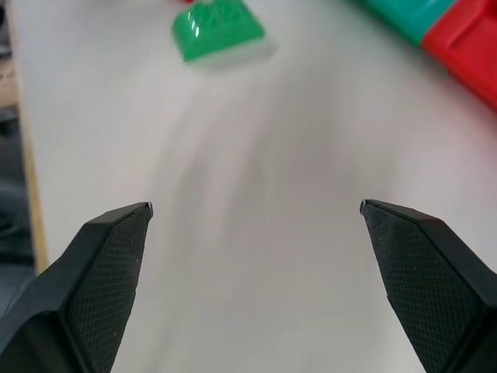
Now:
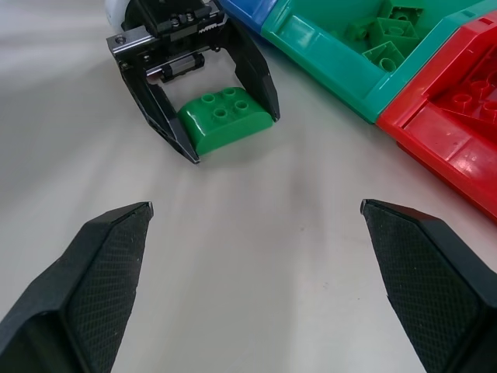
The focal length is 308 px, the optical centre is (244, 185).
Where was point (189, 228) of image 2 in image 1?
[219, 141]
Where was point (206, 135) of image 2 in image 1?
moved
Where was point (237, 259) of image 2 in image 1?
[259, 171]
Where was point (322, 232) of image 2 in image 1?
[346, 154]
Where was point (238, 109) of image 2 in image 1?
moved
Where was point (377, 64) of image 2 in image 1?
out of view
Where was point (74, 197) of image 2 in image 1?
[125, 112]
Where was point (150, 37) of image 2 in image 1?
out of view
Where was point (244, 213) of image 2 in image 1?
[271, 132]
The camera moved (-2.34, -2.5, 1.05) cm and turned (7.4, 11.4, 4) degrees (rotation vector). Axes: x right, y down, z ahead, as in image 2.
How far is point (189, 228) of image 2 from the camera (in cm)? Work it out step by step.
Same point in image 1: (219, 141)
Lens distortion: small
Without the rotation = (219, 141) rotated by (-7.4, -11.4, -4) degrees = (154, 184)
Parallax in y = 184 - 228 = -44 px
Pixels from centre = 184 - 185 = -1 px
Depth = (focal length * move down - pixels from centre * move ahead) / parallax = (308 * (-2.5) - (-1) * 1.05) / (-44) = (-770 - (-1.05)) / (-44) = -768.95 / (-44) = 17.5 cm
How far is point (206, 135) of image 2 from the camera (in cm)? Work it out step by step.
Same point in image 1: it moved, so can't triangulate
Estimated depth ~ 19.1 cm
